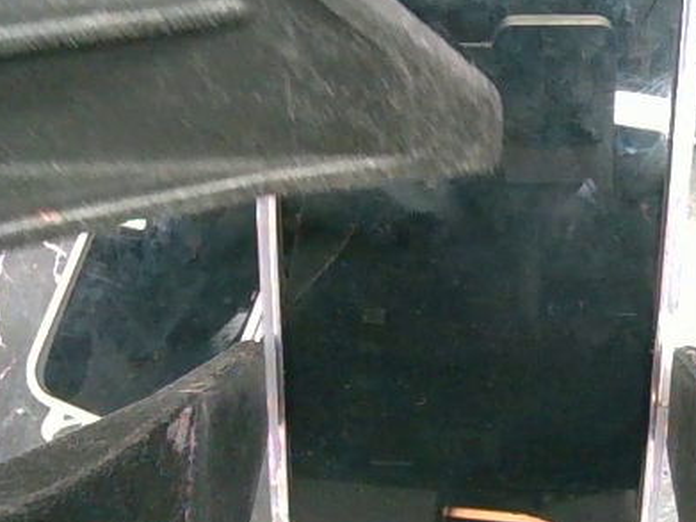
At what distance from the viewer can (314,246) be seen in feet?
0.462

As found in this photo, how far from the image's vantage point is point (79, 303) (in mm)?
311

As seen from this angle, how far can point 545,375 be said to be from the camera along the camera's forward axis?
0.450 feet

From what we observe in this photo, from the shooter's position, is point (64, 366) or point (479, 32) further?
point (64, 366)

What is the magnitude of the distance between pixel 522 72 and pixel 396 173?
3.9 centimetres

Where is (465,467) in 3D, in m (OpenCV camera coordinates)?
(0.023, 0.040, 0.146)

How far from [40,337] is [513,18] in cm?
24.1

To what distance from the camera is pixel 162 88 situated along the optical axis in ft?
0.318

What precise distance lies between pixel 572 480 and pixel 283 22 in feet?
0.326

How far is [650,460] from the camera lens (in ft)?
0.454

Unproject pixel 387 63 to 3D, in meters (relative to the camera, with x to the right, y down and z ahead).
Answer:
(0.005, -0.024, 0.094)

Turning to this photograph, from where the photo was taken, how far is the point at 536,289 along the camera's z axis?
0.134 metres

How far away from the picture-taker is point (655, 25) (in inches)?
4.73

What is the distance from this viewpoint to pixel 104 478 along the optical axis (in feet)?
0.294

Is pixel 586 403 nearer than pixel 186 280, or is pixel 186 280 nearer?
pixel 586 403

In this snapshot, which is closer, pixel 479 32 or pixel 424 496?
pixel 479 32

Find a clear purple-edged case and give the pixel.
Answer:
(467, 284)
